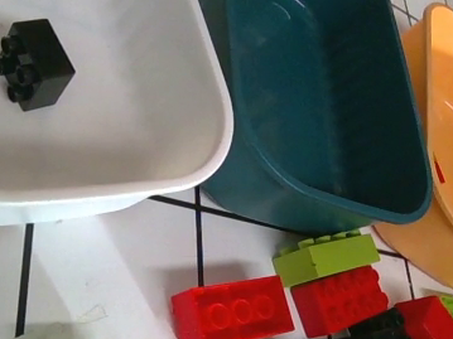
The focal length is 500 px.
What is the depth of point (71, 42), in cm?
28.6
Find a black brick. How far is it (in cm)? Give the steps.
Position in the image: (33, 62)
Opposite edges: (11, 24), (51, 104)
Size in the image = sqrt((51 - 11)^2 + (104 - 24)^2) = 89 px
Physical size ≈ 4.2 cm
Distance from the camera = focal length * physical size / size in the image = 500 * 4.2 / 89 = 23.6 cm
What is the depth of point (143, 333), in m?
0.251
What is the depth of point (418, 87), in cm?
37.5
